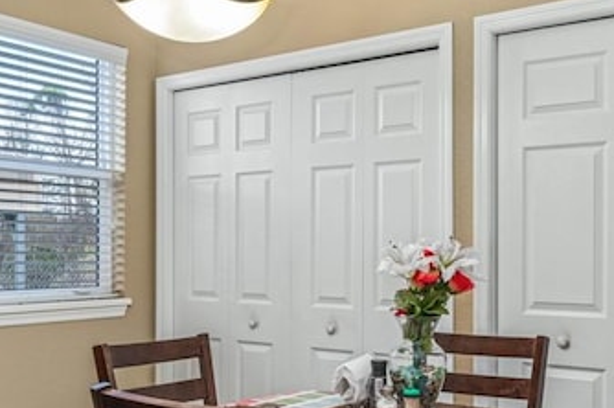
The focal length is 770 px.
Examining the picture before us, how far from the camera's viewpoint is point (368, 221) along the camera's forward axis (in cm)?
326

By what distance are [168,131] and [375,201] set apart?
1277mm

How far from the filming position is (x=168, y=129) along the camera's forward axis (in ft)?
13.0

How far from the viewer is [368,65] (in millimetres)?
3293

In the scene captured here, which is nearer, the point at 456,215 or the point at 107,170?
the point at 456,215

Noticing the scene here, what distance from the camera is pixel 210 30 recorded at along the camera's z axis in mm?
2323

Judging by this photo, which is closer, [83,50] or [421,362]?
[421,362]

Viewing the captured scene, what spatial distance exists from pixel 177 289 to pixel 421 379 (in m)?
2.12

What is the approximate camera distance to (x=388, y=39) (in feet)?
10.4

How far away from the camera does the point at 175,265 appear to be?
3.92m

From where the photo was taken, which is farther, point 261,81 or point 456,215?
point 261,81

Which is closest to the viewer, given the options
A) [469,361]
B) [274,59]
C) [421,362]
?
[421,362]

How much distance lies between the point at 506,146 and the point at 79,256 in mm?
2026

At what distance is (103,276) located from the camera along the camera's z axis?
12.3 ft

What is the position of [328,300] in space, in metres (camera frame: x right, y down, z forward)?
(0.09, 0.43, 3.37)

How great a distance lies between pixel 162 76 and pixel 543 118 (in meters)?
2.02

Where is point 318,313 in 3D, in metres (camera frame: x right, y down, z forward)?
(0.05, 0.49, 3.39)

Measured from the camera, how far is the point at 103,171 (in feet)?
12.4

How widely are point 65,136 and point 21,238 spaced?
0.52 metres

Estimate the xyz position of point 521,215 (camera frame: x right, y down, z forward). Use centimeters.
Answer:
(80, 5, 286)

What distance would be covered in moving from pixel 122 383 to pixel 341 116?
5.54 ft

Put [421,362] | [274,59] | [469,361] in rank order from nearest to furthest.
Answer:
[421,362] < [469,361] < [274,59]

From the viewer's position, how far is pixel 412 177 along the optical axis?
314 cm
